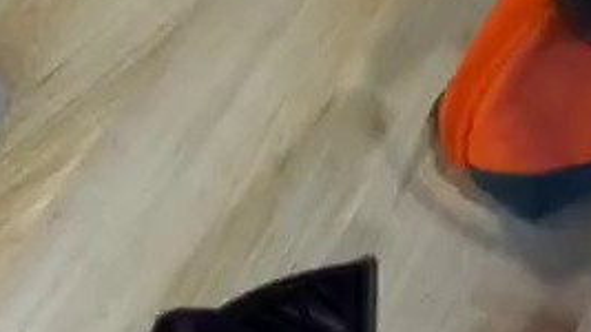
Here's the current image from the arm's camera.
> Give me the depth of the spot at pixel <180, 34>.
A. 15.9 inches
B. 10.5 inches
A.
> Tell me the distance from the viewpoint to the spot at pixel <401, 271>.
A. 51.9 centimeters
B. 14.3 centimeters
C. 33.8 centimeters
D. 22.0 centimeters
C.
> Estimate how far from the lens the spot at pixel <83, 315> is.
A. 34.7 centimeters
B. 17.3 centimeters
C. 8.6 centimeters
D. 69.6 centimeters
A.
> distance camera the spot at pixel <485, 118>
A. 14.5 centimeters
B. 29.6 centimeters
B.
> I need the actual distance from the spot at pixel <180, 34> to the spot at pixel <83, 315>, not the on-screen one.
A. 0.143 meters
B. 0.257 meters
A.
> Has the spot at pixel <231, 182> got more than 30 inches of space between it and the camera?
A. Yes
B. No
B.
